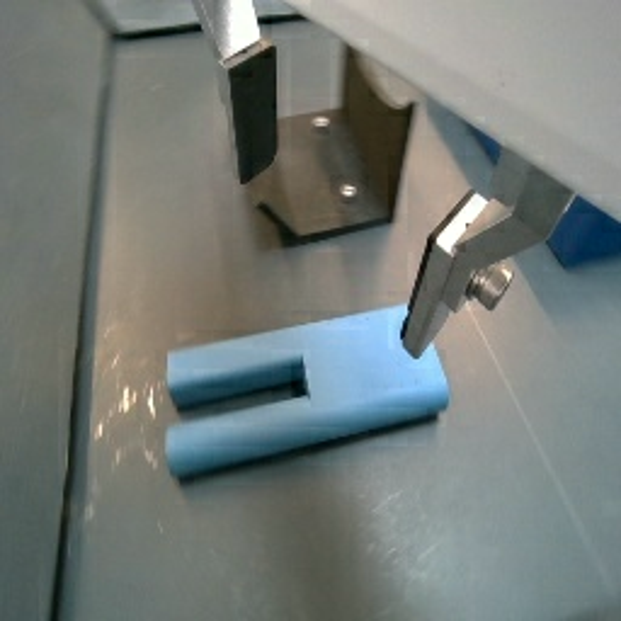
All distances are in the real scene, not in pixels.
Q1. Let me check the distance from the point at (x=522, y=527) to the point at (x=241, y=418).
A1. 14.9 cm or so.

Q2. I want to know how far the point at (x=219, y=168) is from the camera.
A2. Somewhere near 32.6 cm.

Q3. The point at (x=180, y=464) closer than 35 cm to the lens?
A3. Yes.

